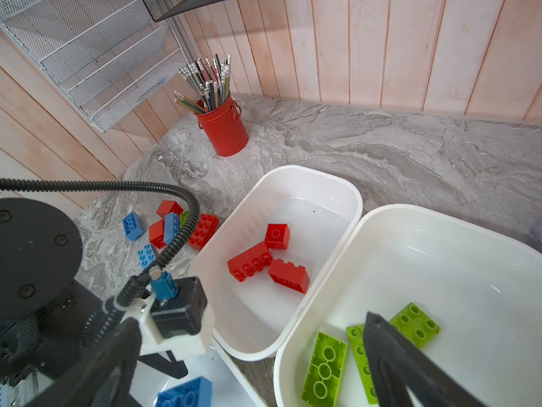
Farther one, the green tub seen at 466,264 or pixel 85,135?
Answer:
Pixel 85,135
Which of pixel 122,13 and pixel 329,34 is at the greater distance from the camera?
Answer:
Pixel 122,13
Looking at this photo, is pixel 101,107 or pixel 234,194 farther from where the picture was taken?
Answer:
Pixel 101,107
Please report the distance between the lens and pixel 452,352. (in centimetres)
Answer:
24.7 centimeters
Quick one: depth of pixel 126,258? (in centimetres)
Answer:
45.7 centimeters
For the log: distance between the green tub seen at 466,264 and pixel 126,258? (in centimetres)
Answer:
55.3 centimeters
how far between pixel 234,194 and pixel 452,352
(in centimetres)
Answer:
37.5 centimeters
